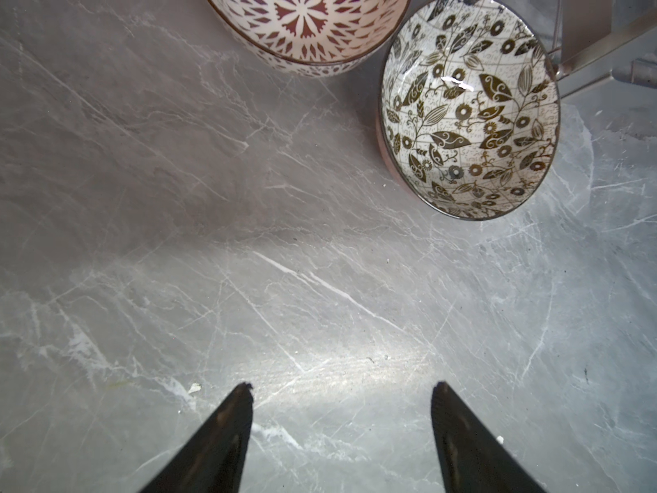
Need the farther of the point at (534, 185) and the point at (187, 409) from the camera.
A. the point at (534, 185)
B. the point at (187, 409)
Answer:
B.
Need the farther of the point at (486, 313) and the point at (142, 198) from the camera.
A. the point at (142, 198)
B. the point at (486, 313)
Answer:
B.
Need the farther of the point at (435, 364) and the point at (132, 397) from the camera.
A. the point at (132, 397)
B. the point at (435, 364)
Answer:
B.
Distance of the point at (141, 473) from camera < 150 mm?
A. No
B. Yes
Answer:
A.
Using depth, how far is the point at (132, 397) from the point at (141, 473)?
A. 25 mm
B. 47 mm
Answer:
B.
